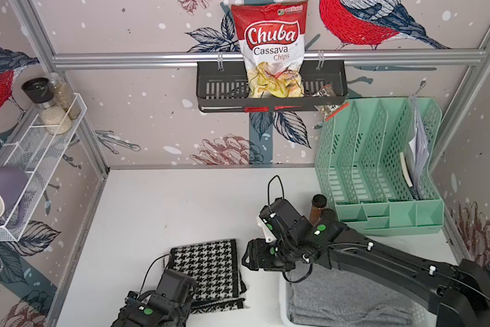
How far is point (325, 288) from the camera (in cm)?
84.2
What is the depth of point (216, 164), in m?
1.269
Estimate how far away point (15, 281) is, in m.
0.834
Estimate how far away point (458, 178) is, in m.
1.114
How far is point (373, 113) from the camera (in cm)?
107.6
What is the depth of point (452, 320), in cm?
44.3
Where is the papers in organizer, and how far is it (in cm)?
(414, 160), 94.0 cm
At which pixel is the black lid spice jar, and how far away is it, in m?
(56, 120), 0.845 m
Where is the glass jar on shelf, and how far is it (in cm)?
(62, 92), 86.2 cm
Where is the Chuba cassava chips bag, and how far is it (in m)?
(273, 65), 0.866 m
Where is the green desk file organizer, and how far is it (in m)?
(372, 156), 1.127 m
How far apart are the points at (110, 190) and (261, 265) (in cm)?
73.4
